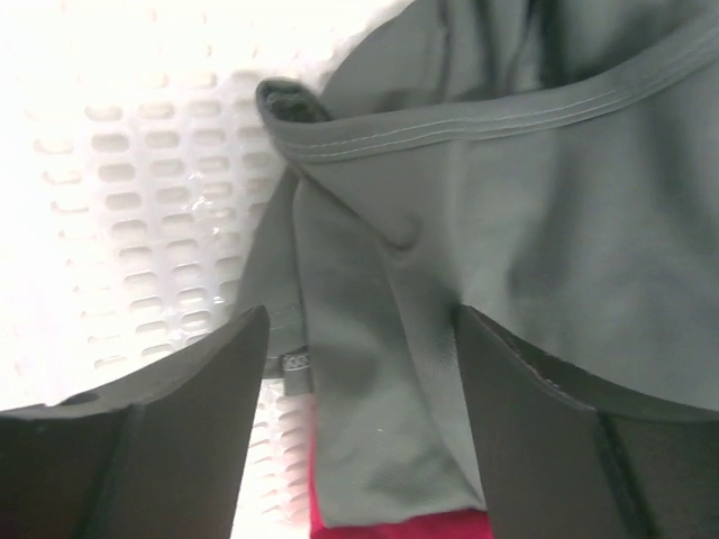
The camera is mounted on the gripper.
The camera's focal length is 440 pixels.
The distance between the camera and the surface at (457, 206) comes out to 14 centimeters.
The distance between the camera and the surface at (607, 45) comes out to 14 centimeters.
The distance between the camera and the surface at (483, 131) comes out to 13 centimeters.
